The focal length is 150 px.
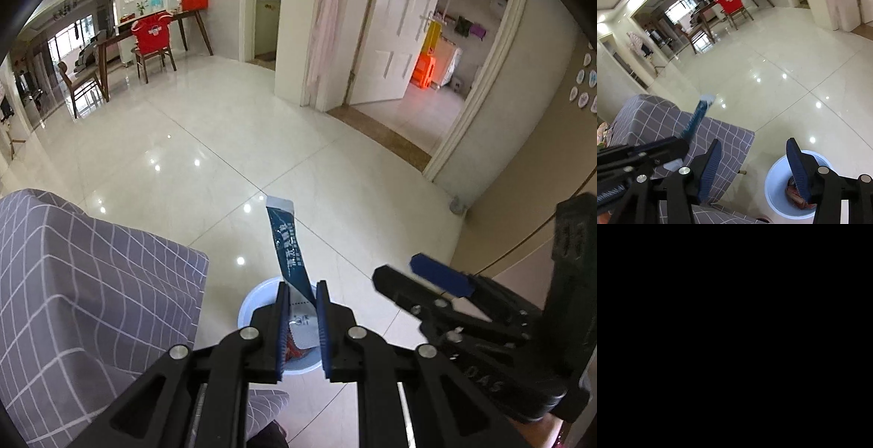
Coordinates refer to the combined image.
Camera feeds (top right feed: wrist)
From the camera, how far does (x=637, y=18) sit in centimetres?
321.8

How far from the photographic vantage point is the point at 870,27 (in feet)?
2.676

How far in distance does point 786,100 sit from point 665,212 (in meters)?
0.923

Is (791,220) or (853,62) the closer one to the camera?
(791,220)

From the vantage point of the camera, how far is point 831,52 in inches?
37.32

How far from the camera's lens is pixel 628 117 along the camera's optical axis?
0.875 ft

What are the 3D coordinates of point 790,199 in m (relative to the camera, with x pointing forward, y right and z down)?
(0.572, 0.239, 0.405)

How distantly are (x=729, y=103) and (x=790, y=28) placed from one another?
1153 mm

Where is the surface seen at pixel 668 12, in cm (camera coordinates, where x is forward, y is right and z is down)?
(384.1, -232.5, -318.0)

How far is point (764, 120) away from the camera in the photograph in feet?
3.169

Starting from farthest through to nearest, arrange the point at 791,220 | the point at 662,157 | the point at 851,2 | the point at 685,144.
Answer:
the point at 851,2, the point at 791,220, the point at 685,144, the point at 662,157

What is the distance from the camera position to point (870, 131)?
0.521 m

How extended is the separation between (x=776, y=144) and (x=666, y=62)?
4.113 m

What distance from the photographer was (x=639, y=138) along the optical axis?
0.776 feet

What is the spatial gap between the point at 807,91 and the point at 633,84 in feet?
10.912

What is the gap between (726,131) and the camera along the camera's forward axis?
471 millimetres

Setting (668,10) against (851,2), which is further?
(668,10)
